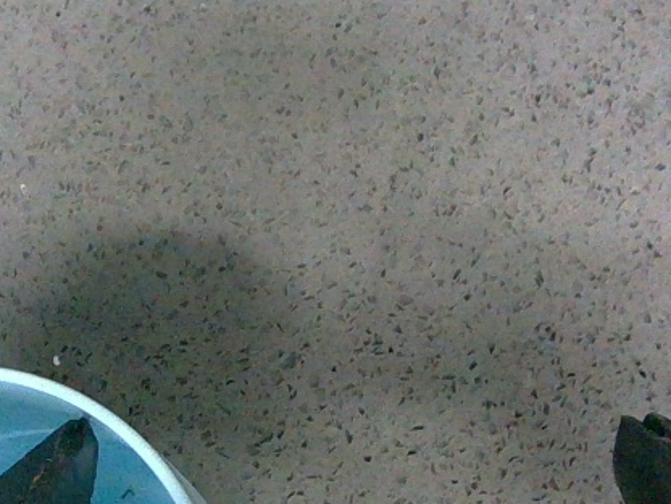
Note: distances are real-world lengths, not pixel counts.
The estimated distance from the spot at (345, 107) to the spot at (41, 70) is 9.7 cm.
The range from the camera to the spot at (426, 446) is 16.7 cm.
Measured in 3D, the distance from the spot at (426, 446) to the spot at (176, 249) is 8.8 cm.
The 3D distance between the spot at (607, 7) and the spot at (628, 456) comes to 15.9 cm.
